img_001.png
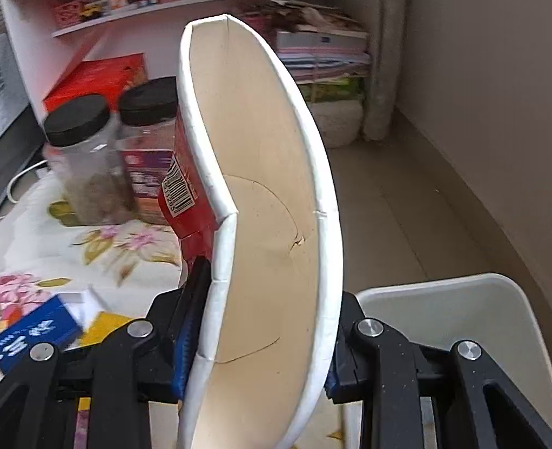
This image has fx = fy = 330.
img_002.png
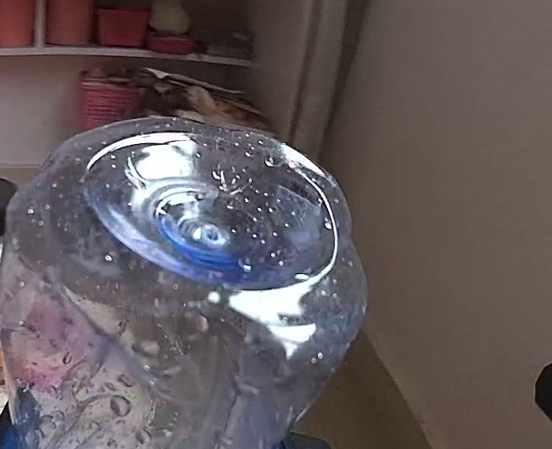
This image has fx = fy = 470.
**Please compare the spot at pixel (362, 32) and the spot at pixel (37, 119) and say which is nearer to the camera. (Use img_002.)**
the spot at pixel (362, 32)

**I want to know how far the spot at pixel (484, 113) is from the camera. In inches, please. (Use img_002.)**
around 24 inches

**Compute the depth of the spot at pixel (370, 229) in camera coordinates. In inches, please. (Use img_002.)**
around 35 inches

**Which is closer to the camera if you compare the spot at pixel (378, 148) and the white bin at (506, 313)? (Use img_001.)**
the white bin at (506, 313)

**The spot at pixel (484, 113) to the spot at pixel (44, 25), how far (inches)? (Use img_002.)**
around 34 inches

